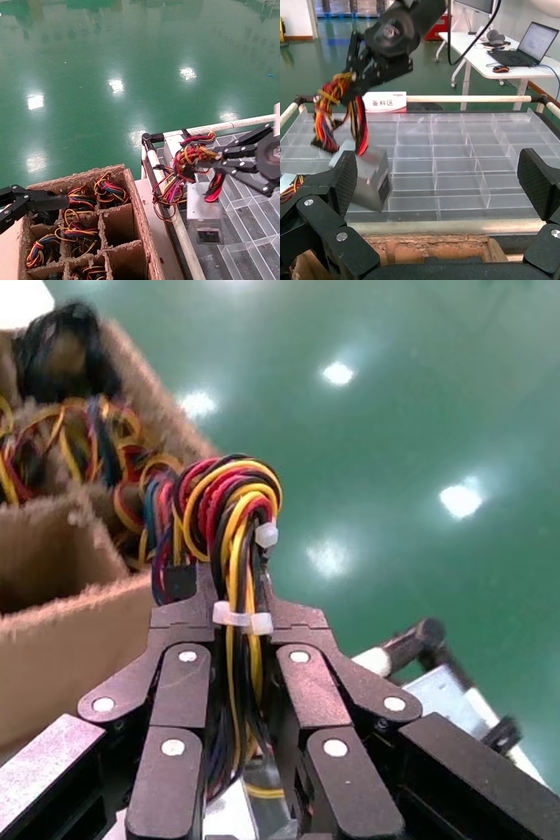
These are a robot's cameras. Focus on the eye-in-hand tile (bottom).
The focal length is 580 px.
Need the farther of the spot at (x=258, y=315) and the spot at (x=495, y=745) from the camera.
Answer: the spot at (x=258, y=315)
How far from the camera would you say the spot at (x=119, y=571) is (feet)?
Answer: about 1.2 ft
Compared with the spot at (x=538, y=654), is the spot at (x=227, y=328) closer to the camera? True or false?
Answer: false
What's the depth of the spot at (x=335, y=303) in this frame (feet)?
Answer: about 8.5 ft
